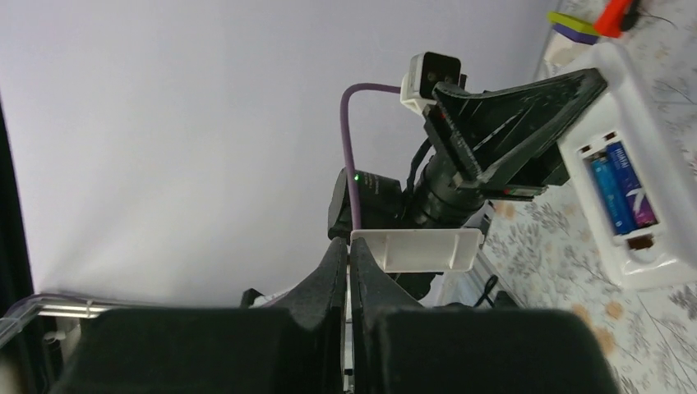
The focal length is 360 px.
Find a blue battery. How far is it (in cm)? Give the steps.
Location: (616, 203)
Edge pixels: (595, 154), (627, 233)
Apparent size = √((627 − 595)² + (233 − 154)²) = 85 px
Real size ≈ 4.4 cm
Depth = focal length × real size / apparent size = 360 × 4.4 / 85 = 18.6 cm
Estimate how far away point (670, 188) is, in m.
0.16
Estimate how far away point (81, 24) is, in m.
0.59
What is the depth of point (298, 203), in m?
0.74
